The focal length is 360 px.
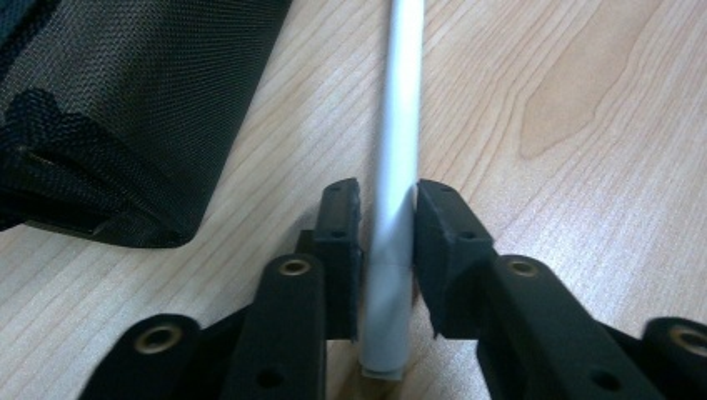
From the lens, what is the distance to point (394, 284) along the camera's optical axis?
0.090 metres

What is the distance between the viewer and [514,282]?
0.066m

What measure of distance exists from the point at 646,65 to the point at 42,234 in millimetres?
222

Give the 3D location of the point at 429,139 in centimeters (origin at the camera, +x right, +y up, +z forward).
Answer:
(2.6, 2.1, 12.6)

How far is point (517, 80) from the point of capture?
0.448 ft

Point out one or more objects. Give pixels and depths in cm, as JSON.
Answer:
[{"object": "wooden table", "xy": [584, 125], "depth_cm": 13.0}, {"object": "white pen", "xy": [397, 167], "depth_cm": 9.9}]

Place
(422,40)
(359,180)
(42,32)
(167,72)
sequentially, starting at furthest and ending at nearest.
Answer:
(422,40) → (359,180) → (167,72) → (42,32)

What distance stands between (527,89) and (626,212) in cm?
5.5

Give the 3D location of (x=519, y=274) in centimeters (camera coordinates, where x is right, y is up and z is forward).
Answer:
(3.1, -1.4, 6.8)

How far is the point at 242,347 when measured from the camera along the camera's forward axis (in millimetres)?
52

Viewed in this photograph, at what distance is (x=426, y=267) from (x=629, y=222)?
0.257 ft

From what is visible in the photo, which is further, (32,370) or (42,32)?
(32,370)

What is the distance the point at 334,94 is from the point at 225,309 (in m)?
0.081

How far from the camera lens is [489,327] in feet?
0.223

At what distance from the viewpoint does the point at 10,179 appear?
60 mm

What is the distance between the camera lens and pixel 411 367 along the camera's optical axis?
0.095 meters

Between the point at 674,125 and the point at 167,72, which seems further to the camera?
the point at 674,125

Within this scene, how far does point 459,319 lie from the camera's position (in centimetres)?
7.8
